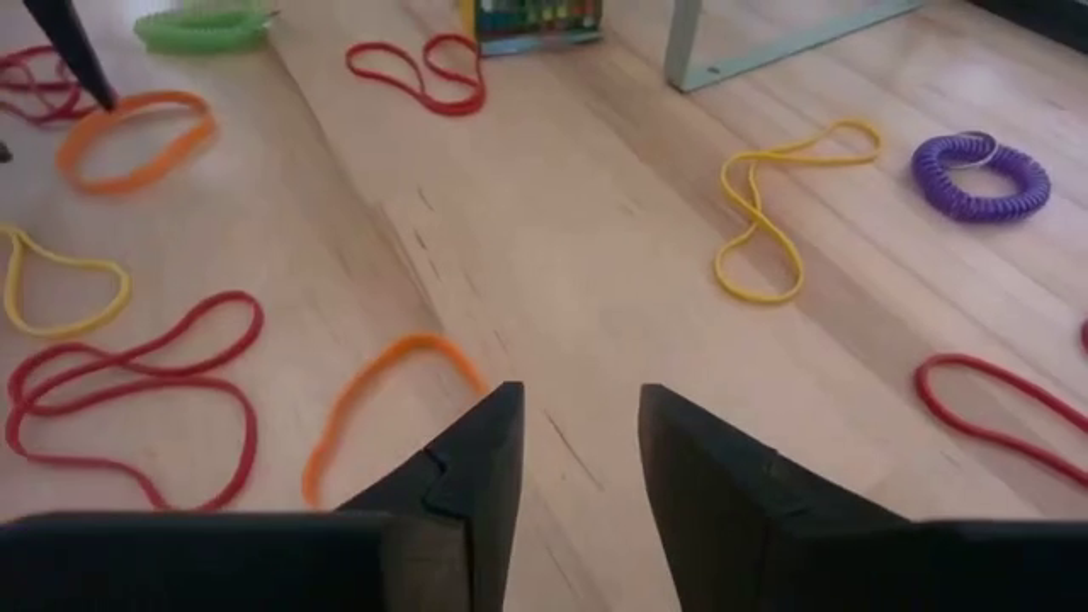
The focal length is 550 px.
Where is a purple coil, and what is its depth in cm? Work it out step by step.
Location: (969, 150)
Endpoints: (915, 177), (1048, 177)
Size in pixels = 1048 - 915 = 133 px
Physical size ≈ 5.3 cm
Distance = focal length · physical size / size in pixels = 550 · 5.3 / 133 = 21.9 cm
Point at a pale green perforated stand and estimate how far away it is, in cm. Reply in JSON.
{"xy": [689, 79], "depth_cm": 27.3}
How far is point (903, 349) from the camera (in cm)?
18.2
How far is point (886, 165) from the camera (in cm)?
24.1
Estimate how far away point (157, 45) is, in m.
0.28
